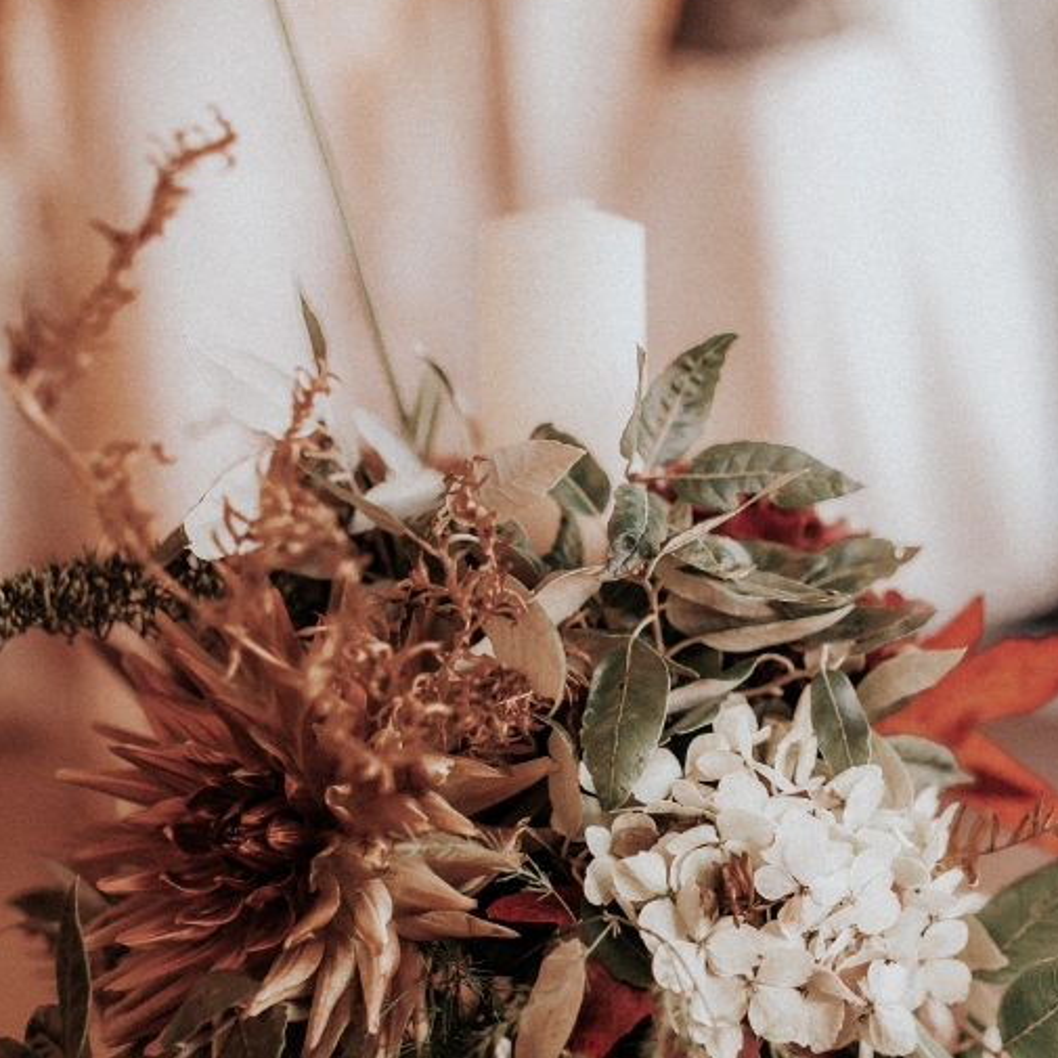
the white hydrangea cluster at pixel (786, 891) width estimate = 0.14 m
grip width for the white pillar candle at pixel (560, 325) = 0.07 m
the white hydrangea cluster at pixel (786, 891) distance from viewpoint = 0.63 m
depth at the brown dahlia flower at pixel (283, 836) = 0.62 m
